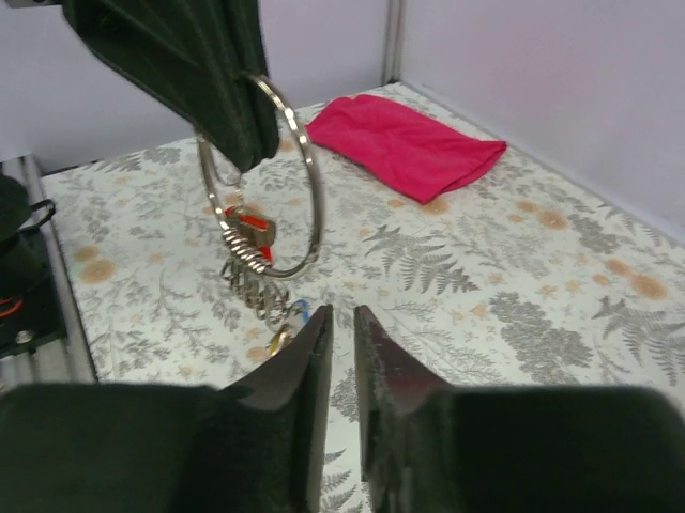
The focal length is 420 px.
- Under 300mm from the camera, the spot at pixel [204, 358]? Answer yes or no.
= no
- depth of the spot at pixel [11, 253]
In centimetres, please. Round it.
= 43
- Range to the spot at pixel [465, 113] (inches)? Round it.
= 32
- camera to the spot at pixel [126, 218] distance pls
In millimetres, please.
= 571
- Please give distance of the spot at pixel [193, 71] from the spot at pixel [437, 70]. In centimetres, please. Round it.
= 82
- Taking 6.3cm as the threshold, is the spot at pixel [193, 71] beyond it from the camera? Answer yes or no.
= yes
